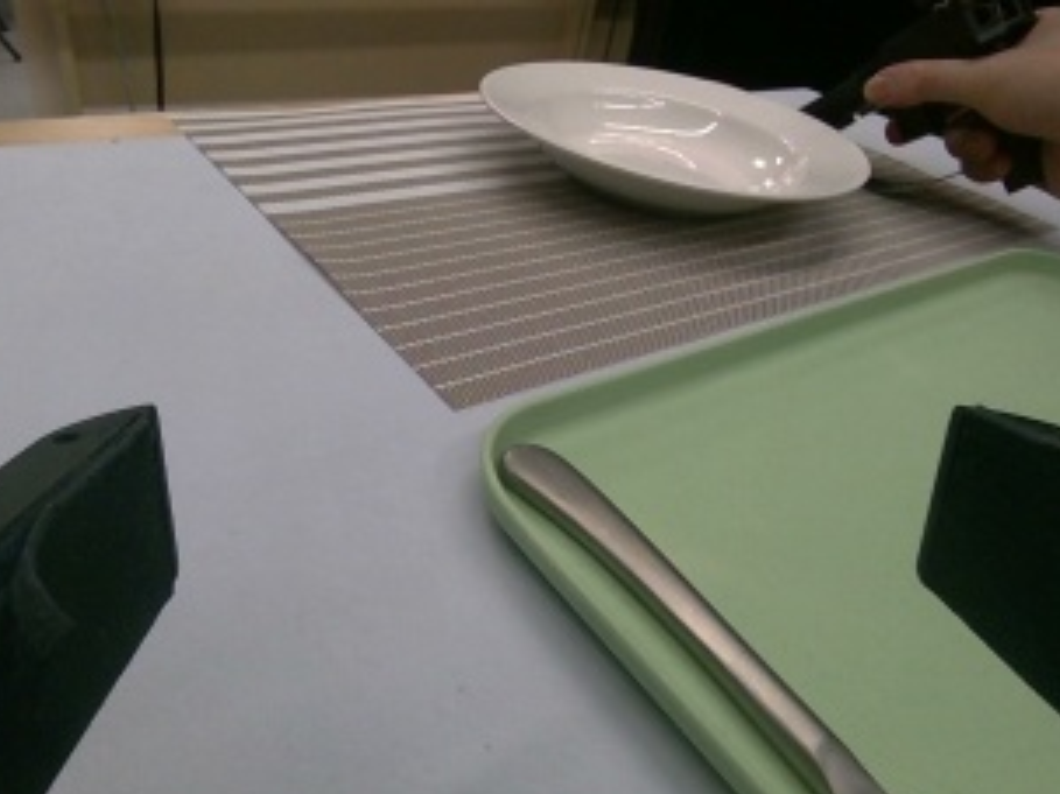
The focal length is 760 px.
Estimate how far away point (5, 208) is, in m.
0.312
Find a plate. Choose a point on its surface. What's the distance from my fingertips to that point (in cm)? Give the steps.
Where the fingertips would meet: at (532, 433), depth ≈ 11.2 cm
Plate: at (673, 141), depth ≈ 47.5 cm
Forward = object depth - fingertip depth = 47.5 - 11.2 = 36.3 cm
Right of the fingertips ≈ 12.1 cm
Down from the fingertips ≈ -17.7 cm
Distance = sqrt(forward^2 + right^2 + down^2) = sqrt(36.3^2 + 12.1^2 + (-17.7)^2) = 42.2 cm
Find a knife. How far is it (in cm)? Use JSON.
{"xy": [540, 477], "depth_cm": 20.9}
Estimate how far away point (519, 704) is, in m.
0.165
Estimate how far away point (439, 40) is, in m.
1.737
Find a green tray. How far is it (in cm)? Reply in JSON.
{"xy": [760, 445], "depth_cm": 24.6}
